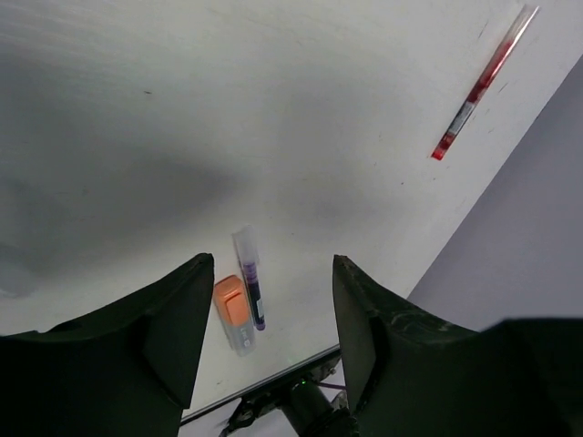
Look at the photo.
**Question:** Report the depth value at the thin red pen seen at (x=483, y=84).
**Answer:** I'd say 0.317 m.

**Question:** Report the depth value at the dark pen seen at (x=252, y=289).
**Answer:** I'd say 0.291 m.

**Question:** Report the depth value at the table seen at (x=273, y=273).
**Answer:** I'd say 0.309 m.

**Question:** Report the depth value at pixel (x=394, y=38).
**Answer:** I'd say 0.223 m.

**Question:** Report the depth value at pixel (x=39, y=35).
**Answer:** I'd say 0.120 m.

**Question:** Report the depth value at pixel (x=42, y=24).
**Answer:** I'd say 0.119 m.

